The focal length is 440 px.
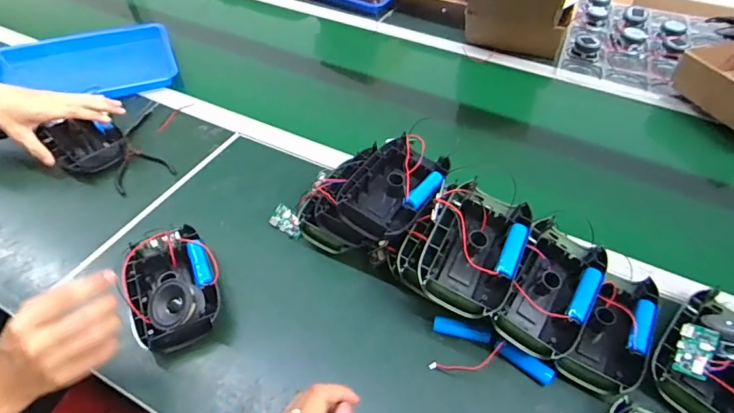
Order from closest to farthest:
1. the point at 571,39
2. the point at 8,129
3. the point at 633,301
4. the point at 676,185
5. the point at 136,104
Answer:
the point at 633,301, the point at 8,129, the point at 676,185, the point at 136,104, the point at 571,39

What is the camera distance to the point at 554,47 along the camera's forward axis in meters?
0.898

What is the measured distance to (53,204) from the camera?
67.7 centimetres

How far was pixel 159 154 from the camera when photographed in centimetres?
73.2

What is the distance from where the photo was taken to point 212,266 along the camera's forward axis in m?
0.534

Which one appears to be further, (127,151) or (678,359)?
(127,151)

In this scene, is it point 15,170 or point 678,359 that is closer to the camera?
point 678,359

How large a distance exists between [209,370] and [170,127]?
1.501 feet

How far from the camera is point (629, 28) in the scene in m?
0.961

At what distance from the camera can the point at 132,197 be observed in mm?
677

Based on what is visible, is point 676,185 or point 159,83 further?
point 159,83

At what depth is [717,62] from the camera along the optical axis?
33.30 inches

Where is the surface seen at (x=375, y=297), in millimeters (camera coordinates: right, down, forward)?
(12, 115, 551)

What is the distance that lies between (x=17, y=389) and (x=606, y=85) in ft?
3.250

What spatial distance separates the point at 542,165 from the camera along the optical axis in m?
0.855

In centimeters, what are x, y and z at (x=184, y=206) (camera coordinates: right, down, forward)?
(-26.7, 0.0, 65.5)

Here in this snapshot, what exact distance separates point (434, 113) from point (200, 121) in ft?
1.442

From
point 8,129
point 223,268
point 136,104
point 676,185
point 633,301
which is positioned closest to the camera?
point 633,301

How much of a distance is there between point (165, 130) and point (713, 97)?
0.987 m

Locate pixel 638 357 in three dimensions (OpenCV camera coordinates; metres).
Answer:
(0.290, 0.160, 0.452)

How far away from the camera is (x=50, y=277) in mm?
594

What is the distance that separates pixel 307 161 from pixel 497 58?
485mm

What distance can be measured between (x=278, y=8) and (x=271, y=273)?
900 millimetres
